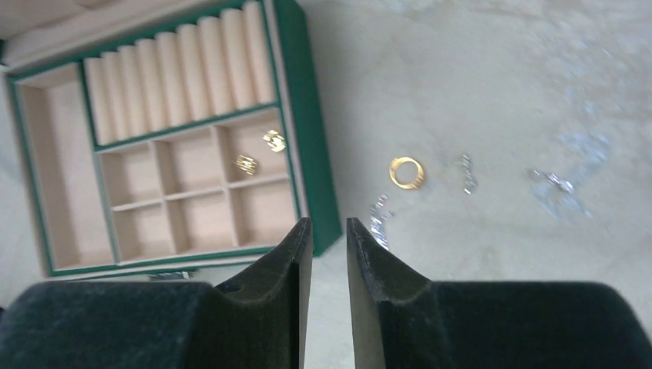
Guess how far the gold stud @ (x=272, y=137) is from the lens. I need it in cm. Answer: 21.4 centimetres
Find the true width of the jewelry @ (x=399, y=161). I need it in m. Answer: 0.024 metres
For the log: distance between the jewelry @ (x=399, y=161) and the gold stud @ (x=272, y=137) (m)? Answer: 0.090 metres
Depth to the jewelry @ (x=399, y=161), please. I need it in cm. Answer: 23.8 centimetres
